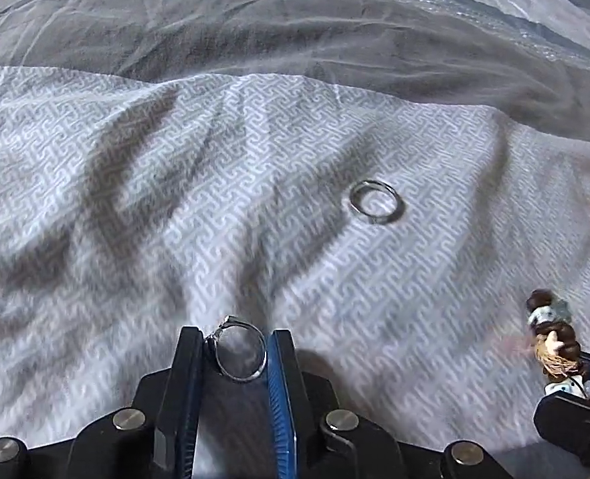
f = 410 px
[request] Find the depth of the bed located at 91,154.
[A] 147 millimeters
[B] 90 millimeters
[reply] A
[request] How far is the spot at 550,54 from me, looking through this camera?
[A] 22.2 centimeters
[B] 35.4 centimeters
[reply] B
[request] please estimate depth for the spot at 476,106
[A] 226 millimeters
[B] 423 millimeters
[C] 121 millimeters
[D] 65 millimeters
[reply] A
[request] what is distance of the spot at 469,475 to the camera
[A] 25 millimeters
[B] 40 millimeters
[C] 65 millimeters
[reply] C
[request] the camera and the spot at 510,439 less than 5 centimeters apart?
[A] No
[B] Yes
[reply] A
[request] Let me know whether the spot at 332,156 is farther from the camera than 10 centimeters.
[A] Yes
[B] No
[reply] A
